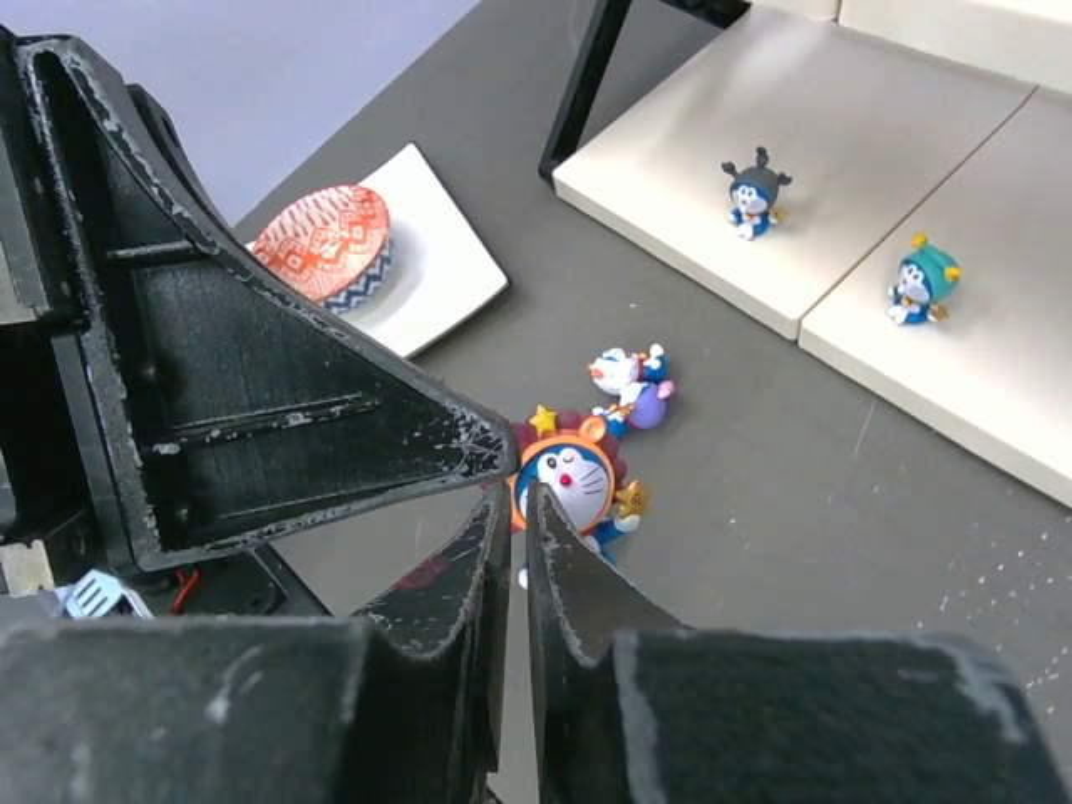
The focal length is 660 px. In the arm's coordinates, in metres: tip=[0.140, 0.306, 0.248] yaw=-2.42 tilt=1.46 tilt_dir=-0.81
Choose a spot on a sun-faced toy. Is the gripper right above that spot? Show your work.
Sun-faced toy: pixel (566, 448)
Where the gripper would land: (652, 686)
Error right in the picture ≈ 0.009 m (measured parallel to the ground, though from here the point appears left of the landing spot)
Error up in the picture ≈ 0.016 m
Picture right, in the arm's axes = (cos(yaw), sin(yaw)) = (cos(-2.42), sin(-2.42)) = (-0.751, -0.661)
Picture up, in the arm's axes = (-sin(yaw), cos(yaw)) = (0.661, -0.751)
Move = error right × picture right + error up × picture up = 0.009 × (-0.751, -0.661) + 0.016 × (0.661, -0.751) = (0.004, -0.018) m
Goal = tip + move = (0.140, 0.306) + (0.004, -0.018) = (0.144, 0.288) m
Distance to move = √(0.004² + (-0.018)²) = 0.018 m
Lined up (within 0.02 m)? 0.018 < 0.02, so yes
